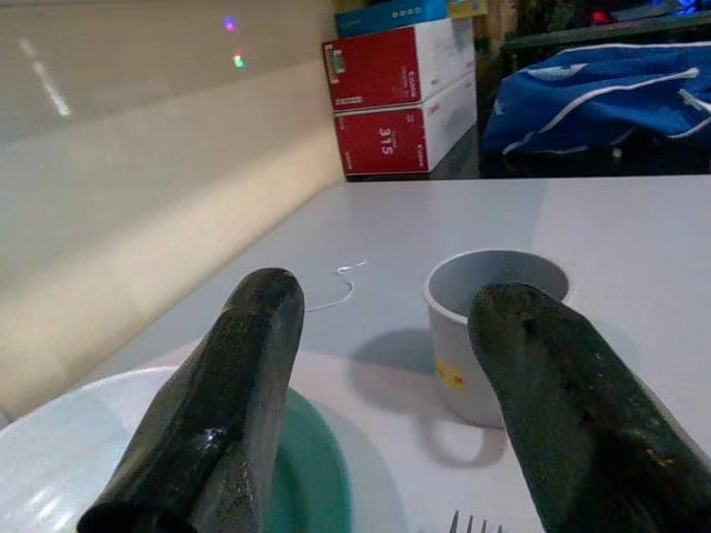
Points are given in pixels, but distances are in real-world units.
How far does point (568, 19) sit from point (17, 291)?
1.183 meters

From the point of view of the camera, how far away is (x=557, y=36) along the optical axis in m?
0.945

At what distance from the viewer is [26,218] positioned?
0.353m

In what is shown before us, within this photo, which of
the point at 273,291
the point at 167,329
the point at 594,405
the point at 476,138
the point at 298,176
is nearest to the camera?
the point at 594,405

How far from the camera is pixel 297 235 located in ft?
1.867

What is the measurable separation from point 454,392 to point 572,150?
0.556 meters

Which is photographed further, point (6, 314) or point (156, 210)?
point (156, 210)

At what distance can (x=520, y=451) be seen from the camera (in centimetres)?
8.2

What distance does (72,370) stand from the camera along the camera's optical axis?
387 millimetres

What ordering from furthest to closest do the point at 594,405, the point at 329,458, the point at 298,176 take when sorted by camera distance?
the point at 298,176
the point at 329,458
the point at 594,405

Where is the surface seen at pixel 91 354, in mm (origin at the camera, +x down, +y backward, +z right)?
(84, -401, -238)

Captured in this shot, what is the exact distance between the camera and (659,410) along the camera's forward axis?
61mm

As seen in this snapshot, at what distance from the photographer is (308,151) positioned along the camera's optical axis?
68.2cm

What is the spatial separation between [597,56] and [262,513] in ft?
2.563

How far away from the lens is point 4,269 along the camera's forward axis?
34.1cm

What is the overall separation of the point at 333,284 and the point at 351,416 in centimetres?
17.1

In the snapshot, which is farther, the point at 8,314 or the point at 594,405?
the point at 8,314

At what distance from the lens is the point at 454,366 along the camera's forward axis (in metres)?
0.249

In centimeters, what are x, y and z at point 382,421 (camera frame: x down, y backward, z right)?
(10.0, -27.9, 1.7)

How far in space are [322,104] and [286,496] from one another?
1.983ft

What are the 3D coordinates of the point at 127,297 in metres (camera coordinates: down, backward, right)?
(0.034, -0.428, -0.219)

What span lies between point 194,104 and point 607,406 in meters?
0.521

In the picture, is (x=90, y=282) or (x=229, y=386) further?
(x=90, y=282)
